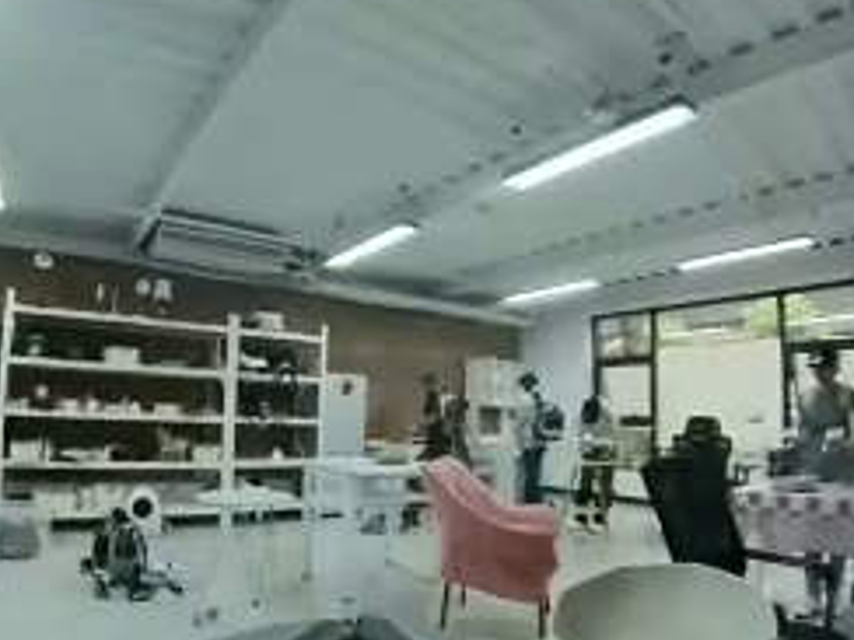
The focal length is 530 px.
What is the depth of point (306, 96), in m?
2.90
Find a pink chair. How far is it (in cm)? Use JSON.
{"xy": [491, 533], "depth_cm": 238.6}
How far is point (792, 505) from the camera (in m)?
1.97
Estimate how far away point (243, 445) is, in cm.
499.8
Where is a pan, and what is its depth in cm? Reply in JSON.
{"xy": [705, 624], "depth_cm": 64.9}
